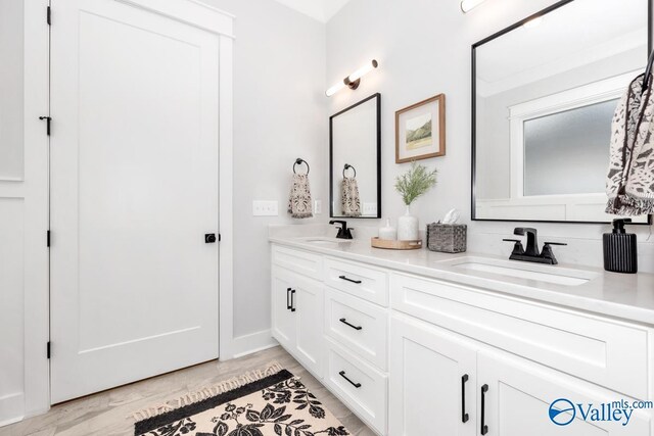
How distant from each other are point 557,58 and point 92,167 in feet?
7.65

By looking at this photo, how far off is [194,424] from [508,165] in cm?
192

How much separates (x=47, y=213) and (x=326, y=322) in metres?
1.58

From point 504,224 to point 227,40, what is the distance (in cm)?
210

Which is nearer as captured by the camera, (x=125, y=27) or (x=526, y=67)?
(x=526, y=67)

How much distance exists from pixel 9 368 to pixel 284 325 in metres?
1.42

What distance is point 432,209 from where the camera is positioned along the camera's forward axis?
170 centimetres

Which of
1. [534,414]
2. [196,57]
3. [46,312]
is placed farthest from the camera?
[196,57]

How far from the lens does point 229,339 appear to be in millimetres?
2098

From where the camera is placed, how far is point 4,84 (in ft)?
4.85

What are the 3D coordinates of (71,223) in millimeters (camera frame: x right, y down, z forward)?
(-1399, 28, 1630)

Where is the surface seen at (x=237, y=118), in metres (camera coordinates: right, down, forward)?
(-0.64, -0.71, 2.14)

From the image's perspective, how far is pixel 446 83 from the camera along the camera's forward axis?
162 centimetres

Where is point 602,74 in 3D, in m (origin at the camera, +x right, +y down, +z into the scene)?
(1.00, -0.53, 1.09)

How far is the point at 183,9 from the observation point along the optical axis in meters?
1.92

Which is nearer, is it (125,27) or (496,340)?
(496,340)

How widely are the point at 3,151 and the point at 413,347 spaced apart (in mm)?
2120

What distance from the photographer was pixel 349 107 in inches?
89.1

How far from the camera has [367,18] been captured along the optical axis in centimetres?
213

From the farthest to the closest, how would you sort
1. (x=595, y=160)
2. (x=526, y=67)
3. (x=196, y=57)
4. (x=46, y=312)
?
(x=196, y=57) > (x=46, y=312) > (x=526, y=67) > (x=595, y=160)

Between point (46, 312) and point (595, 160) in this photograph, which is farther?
point (46, 312)

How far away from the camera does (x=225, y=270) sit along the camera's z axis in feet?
6.85

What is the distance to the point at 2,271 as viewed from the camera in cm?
149
